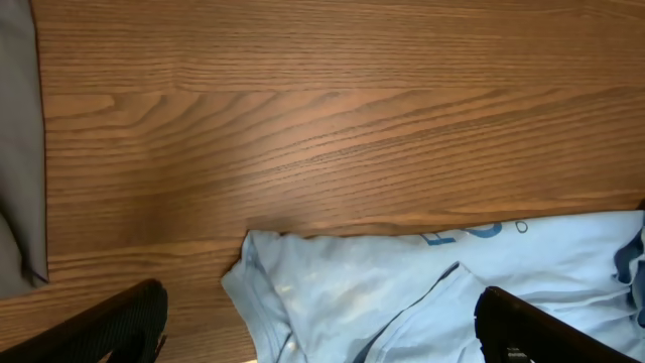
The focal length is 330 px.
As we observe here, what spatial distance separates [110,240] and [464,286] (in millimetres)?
315

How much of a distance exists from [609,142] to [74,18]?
21.58 inches

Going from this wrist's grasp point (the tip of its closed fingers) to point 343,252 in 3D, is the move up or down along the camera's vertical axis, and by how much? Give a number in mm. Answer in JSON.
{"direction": "down", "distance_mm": 26}

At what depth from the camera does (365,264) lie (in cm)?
28.3

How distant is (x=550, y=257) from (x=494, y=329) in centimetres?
33.0

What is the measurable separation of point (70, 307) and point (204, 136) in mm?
168

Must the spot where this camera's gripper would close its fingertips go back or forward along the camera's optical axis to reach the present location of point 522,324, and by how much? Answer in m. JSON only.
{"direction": "back", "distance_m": 0.021}

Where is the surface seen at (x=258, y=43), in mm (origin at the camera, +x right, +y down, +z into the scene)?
(-57, -121, 285)

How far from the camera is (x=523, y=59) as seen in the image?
35.0 centimetres

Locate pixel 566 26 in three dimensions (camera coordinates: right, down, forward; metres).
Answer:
(0.272, -0.174, 0.363)

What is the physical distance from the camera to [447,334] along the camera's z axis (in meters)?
0.317

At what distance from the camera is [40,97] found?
0.804 ft

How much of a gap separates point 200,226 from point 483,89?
30.7 centimetres

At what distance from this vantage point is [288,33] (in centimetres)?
29.1

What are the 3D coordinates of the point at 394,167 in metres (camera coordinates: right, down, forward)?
(0.068, -0.014, 0.316)

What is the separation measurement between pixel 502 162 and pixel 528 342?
311mm

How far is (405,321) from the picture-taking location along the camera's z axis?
30.6cm

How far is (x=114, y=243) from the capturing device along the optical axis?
25.9 centimetres

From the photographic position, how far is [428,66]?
32.3cm

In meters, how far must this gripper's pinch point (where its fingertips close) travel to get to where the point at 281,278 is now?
0.185

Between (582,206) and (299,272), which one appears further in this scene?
(582,206)

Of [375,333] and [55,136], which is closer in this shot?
[55,136]

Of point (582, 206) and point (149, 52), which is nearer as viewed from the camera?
point (149, 52)

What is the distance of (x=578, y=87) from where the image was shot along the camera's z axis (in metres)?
0.367

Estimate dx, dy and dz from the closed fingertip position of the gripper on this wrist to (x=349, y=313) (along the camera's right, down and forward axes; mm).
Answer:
(23, 80, 190)
